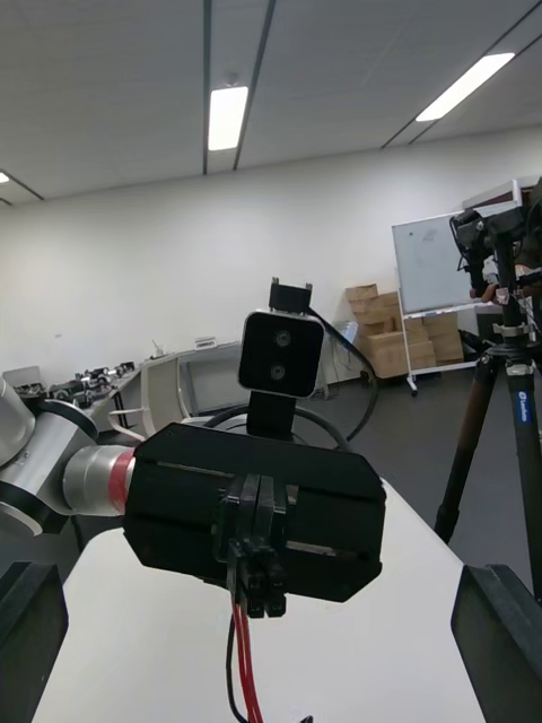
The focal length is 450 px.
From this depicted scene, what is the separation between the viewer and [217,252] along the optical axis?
4862 millimetres

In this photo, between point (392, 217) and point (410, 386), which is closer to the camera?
point (410, 386)

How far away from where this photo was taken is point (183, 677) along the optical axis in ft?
1.938

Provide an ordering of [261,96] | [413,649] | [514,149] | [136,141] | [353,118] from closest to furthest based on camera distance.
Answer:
1. [413,649]
2. [261,96]
3. [136,141]
4. [353,118]
5. [514,149]

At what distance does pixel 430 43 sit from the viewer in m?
3.102

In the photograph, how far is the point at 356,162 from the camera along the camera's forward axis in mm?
4967

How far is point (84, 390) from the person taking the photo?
10.869ft

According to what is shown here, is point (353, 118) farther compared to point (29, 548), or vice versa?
point (353, 118)

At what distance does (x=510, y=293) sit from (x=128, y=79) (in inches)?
116.29

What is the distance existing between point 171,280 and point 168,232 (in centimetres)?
52.5

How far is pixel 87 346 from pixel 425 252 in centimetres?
366.1

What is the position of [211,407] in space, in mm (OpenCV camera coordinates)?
(-594, 499, 4994)

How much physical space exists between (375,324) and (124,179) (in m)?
3.088

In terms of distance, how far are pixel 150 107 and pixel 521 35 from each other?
2.758 meters

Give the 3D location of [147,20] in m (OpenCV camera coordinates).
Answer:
(-0.626, -1.824, 2.340)

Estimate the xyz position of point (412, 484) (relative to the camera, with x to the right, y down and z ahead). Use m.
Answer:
(0.885, 0.726, 2.647)

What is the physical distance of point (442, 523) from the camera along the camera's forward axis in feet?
3.753

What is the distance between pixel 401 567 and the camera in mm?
731

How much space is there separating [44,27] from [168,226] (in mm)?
2565

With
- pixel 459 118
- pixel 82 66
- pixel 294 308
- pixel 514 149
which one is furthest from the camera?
pixel 514 149

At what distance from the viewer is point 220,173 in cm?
483.2

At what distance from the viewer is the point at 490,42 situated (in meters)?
3.227

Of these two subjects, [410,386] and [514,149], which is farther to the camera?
[514,149]
